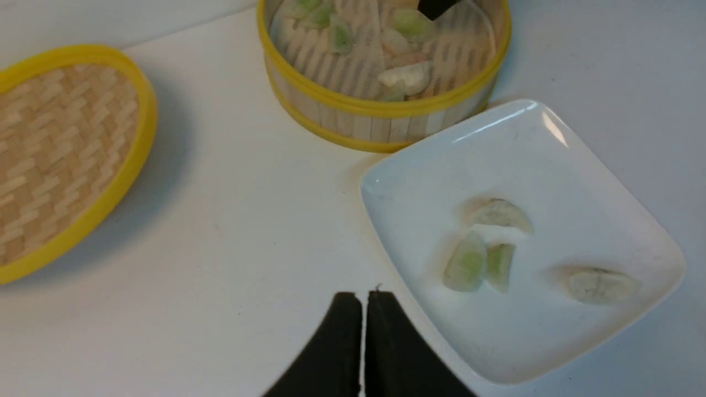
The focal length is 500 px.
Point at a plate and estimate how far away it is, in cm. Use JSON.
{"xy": [511, 156], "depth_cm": 51.0}
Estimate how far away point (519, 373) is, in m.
0.410
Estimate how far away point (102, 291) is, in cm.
43.0
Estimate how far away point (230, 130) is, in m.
0.514
